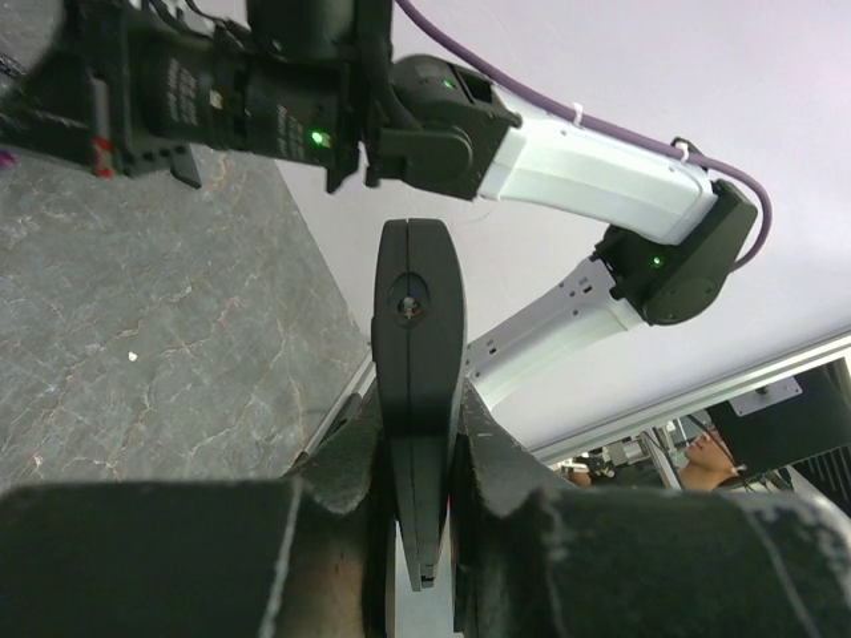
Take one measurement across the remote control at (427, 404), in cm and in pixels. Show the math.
Physical span ≈ 1.2 cm
Edge pixels: (380, 404), (459, 404)
Apparent span = 459 - 380 = 79 px
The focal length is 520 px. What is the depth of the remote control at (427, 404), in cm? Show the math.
Distance from the camera = focal length × physical span / apparent span = 520 × 1.2 / 79 = 7.9 cm
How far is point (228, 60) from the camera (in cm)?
26.8
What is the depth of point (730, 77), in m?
0.72
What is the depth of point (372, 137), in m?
0.28
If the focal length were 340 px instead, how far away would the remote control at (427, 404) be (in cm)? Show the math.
Distance from the camera = focal length × physical span / apparent span = 340 × 1.2 / 79 = 5.2 cm
